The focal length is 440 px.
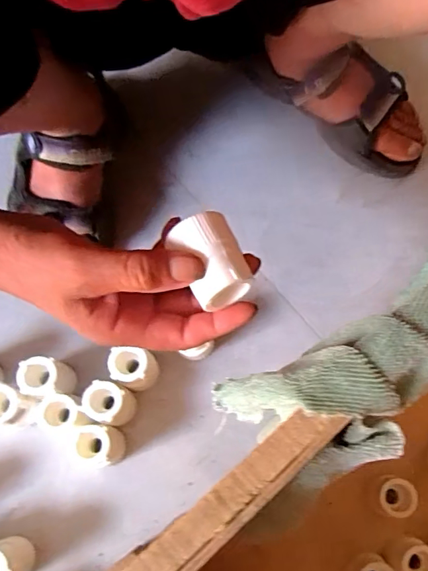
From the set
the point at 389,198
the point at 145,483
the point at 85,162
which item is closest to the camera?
the point at 145,483

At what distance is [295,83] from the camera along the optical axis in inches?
19.60

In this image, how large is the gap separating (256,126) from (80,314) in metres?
0.395

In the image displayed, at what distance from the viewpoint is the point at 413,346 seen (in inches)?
7.27

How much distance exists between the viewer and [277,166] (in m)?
0.542

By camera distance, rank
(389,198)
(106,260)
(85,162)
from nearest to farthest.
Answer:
(106,260)
(85,162)
(389,198)

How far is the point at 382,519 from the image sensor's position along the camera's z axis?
380 mm

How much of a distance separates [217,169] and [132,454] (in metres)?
0.334

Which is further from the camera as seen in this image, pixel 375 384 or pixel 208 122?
pixel 208 122

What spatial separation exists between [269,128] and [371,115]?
120 mm

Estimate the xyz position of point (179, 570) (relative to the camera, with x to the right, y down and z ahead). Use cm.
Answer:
(-1.4, 11.3, 16.2)

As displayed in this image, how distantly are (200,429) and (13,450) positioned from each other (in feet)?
0.616

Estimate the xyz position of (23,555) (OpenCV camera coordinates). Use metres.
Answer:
(-0.179, 0.254, 0.399)

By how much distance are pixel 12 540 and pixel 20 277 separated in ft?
0.997

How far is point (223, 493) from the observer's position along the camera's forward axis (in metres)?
0.171

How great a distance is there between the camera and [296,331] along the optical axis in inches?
18.46

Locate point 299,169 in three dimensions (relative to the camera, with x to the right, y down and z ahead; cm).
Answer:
(10.3, -13.3, 53.8)

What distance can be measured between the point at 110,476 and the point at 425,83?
1.920 ft

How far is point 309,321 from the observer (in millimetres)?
472

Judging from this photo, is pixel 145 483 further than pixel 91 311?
Yes

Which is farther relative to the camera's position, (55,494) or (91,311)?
(55,494)

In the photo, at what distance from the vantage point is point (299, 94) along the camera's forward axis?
0.499 metres

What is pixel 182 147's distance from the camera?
0.553 m
